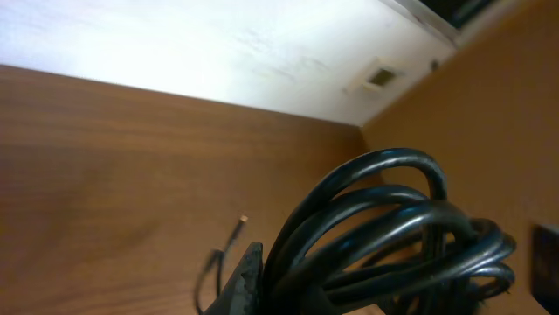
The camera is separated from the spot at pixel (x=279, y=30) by 22 inches.
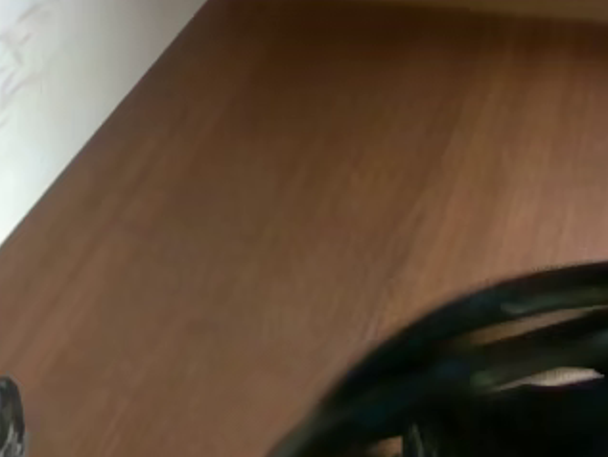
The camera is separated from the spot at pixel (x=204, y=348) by 22 inches.
